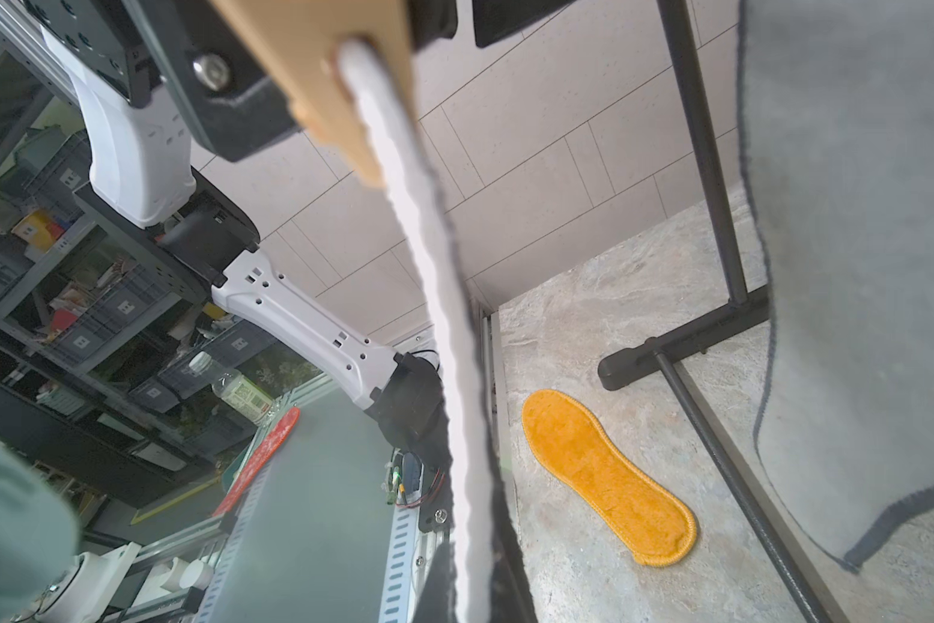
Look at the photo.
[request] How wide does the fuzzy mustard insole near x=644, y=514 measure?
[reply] 5.8 cm
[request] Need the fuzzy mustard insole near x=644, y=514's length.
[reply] 24.0 cm
